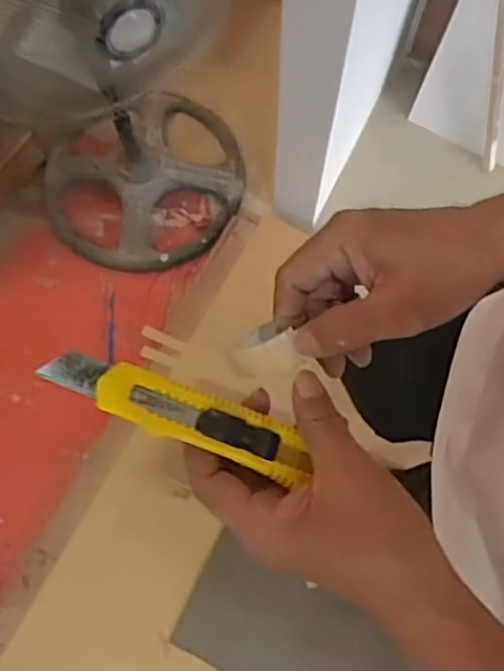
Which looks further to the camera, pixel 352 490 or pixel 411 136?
pixel 411 136

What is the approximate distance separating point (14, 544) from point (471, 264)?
1.340 metres

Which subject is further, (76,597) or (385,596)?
(76,597)

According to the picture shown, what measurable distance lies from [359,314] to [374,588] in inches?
5.12

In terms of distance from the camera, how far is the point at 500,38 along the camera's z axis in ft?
4.336

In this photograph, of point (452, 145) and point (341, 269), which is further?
point (452, 145)

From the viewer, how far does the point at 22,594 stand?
137.4 cm

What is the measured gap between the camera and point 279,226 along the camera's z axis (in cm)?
153.6

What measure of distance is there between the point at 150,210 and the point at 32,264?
0.314 meters

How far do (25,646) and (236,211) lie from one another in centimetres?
104.2

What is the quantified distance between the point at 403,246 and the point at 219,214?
1333mm

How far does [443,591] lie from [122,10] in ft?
2.646

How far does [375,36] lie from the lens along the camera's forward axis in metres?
1.603

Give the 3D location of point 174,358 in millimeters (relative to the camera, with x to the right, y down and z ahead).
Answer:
(-167, 45, 1421)

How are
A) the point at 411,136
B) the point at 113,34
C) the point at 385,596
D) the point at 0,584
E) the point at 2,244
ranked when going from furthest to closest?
the point at 411,136 > the point at 2,244 > the point at 0,584 > the point at 113,34 > the point at 385,596

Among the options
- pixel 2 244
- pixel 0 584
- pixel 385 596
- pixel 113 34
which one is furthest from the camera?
pixel 2 244

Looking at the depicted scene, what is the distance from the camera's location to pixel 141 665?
1354 mm

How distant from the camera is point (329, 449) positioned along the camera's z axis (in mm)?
324

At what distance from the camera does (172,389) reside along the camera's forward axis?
12.83 inches

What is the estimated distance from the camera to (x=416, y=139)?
5.695 feet

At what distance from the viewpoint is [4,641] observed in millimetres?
1332

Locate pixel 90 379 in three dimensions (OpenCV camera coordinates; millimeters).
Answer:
(-77, 20, 315)

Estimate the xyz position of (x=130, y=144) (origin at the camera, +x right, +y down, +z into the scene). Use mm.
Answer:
(-282, -448, 1478)
